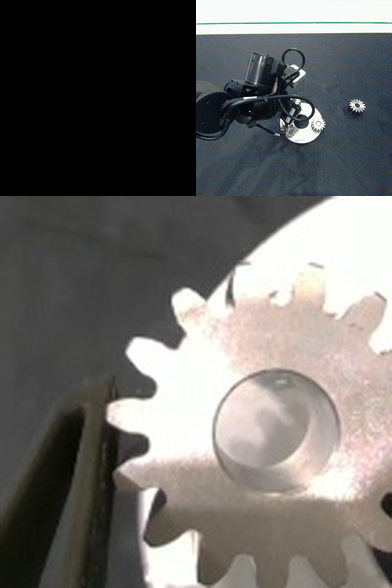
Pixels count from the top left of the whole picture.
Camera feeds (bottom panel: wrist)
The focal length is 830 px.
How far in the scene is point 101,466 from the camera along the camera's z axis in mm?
102

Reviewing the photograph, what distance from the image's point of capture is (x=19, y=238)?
0.176 meters

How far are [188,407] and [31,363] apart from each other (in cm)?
7.8

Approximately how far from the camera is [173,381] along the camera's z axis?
4.10 inches

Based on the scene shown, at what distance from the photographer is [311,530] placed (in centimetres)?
10.3

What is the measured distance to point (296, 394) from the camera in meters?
0.108

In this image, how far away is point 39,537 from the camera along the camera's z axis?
0.093 meters

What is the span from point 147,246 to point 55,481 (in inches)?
3.41

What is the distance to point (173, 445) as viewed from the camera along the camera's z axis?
10.4cm

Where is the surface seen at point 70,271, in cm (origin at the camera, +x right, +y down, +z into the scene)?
(-2.6, -2.5, 17.5)

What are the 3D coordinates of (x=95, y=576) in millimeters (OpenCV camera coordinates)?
(-11, 21, 94)

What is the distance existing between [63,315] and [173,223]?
0.098ft

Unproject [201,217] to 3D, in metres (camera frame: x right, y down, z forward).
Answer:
(0.001, -0.036, 0.175)

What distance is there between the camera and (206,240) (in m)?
0.175

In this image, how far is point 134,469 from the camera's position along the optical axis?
0.103m

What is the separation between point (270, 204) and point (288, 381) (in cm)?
7.8
